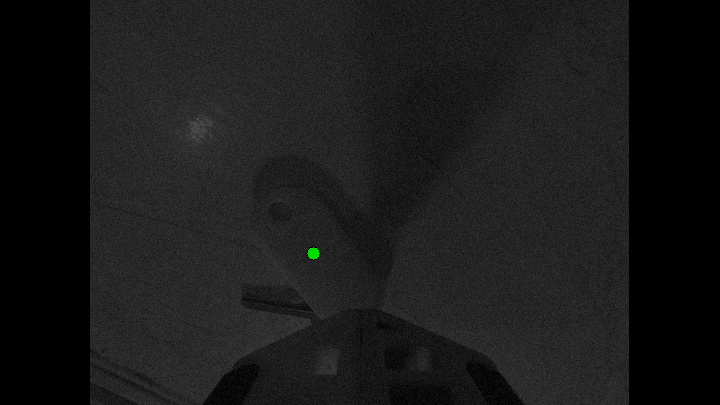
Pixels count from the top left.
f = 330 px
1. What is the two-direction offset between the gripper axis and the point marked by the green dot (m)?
0.013 left; 0.021 up
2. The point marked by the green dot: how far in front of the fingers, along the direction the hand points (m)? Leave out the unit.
0.006
